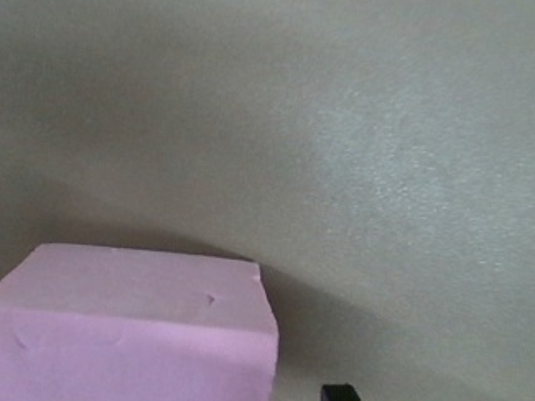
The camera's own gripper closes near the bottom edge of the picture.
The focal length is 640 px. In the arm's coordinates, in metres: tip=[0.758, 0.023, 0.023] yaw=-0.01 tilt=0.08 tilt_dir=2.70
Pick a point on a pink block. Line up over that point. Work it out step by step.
Pink block: at (124, 365)
Spot straight below the gripper: (134, 395)
Error right in the image ~ 0.003 m
Error up in the image ~ 0.022 m
Image right, in the arm's axes = (cos(yaw), sin(yaw)) = (cos(-0.01), sin(-0.01)) = (1.000, -0.010)
Image up, in the arm's axes = (-sin(yaw), cos(yaw)) = (0.010, 1.000)
Move = error right * image right + error up * image up = 0.003 * (1.000, -0.010) + 0.022 * (0.010, 1.000) = (0.003, 0.022) m
New position = tip + move = (0.758, 0.023) + (0.003, 0.022) = (0.761, 0.045) m
Distance to move = sqrt(0.003**2 + 0.022**2) = 0.022 m
Already lined up (within 0.02 m)? 0.022 >= 0.02, so no
